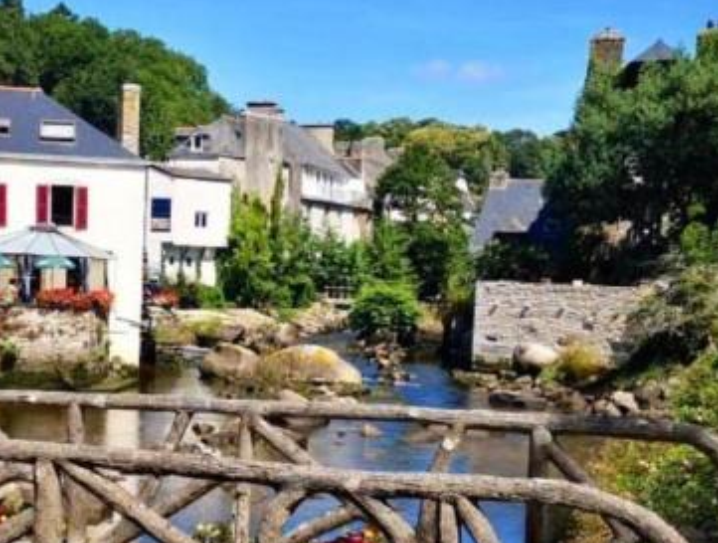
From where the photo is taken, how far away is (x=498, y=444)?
3191 centimetres

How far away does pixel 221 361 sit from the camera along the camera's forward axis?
41689mm

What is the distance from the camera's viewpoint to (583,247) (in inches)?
2062

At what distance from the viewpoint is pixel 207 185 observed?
192 ft

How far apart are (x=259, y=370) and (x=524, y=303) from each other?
34.4ft

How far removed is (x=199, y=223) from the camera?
58.8 m

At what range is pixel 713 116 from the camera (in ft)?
146

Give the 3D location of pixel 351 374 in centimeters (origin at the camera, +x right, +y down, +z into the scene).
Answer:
(-26, 331, 3973)

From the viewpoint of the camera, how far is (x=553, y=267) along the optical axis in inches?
2101

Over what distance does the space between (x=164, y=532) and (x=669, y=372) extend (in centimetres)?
3326

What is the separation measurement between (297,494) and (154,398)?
11.8ft

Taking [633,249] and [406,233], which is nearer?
[633,249]

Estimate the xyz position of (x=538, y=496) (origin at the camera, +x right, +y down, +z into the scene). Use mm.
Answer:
(711, 901, 5014)

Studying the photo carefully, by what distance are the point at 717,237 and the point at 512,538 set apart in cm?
2810

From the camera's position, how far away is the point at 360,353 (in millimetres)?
51197

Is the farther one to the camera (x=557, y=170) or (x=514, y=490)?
(x=557, y=170)

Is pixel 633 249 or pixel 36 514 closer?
pixel 36 514

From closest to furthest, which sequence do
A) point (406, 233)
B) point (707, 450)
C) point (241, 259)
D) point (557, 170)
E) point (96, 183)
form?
point (707, 450) < point (96, 183) < point (557, 170) < point (241, 259) < point (406, 233)

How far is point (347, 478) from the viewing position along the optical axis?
198 inches

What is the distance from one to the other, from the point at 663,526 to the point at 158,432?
2597 cm

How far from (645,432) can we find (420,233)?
62.0 metres

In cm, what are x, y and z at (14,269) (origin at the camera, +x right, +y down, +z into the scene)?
(-1161, -12, 4103)

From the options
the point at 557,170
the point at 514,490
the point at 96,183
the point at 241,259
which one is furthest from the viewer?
the point at 241,259
